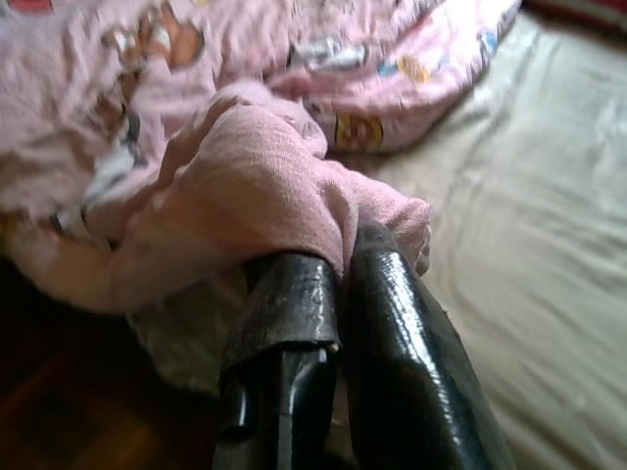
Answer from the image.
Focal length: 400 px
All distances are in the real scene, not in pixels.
distance from pixel (158, 16) to pixel (28, 420) is roughly 82 centimeters
Measured from the camera, pixel (14, 139) is 48 centimeters away.
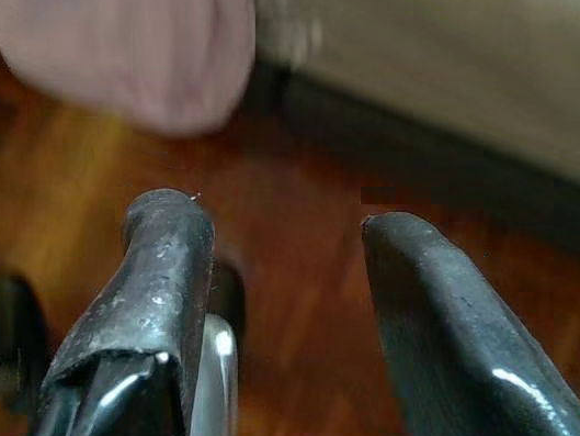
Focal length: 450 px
distance from pixel (512, 13) to pixel (310, 299) is roughly 46 centimeters
Measured from the camera, pixel (213, 171) is 63 centimeters away.
